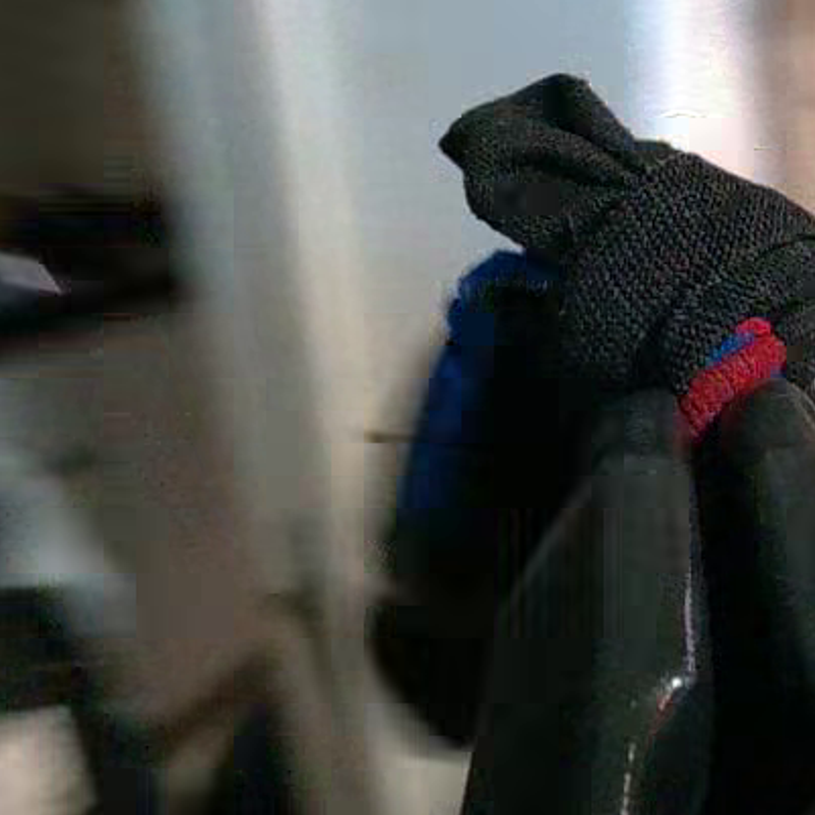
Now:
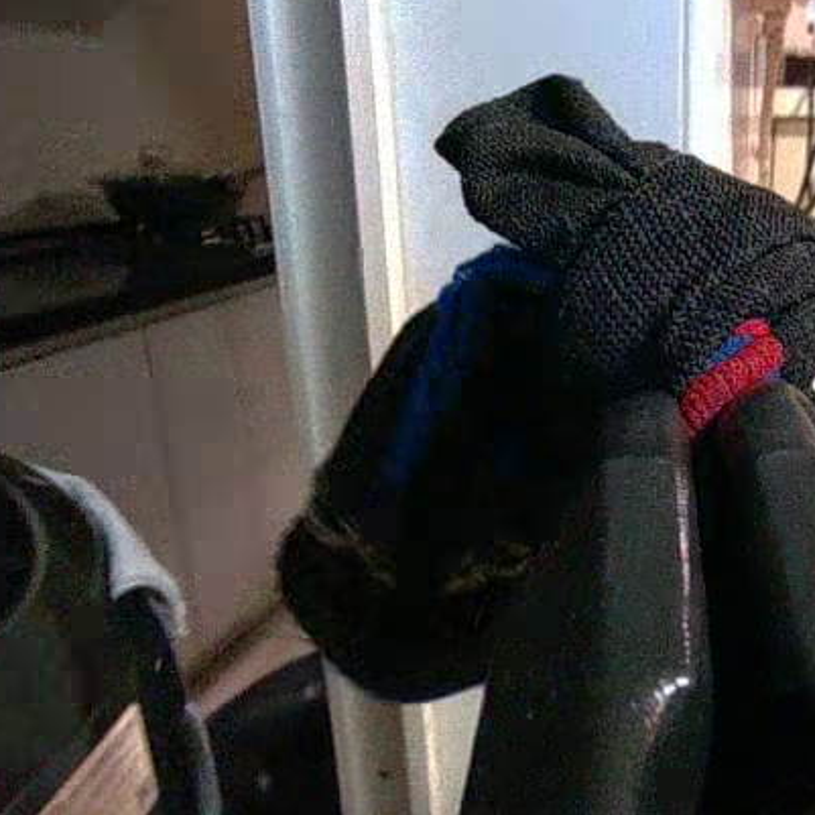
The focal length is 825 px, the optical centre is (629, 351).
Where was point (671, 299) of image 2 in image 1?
moved
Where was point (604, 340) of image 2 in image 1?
moved
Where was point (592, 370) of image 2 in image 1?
on the gripper
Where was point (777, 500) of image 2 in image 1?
on the gripper
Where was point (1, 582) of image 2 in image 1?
out of view
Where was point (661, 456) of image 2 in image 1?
on the gripper
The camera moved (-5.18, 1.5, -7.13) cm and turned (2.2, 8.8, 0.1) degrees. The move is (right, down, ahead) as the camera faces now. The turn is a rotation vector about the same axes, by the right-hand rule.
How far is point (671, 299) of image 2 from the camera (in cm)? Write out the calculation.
Same point in image 1: it moved, so can't triangulate
Estimated depth ≈ 9.4 cm
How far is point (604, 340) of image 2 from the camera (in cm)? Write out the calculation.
Same point in image 1: it moved, so can't triangulate
Estimated depth ≈ 9.5 cm
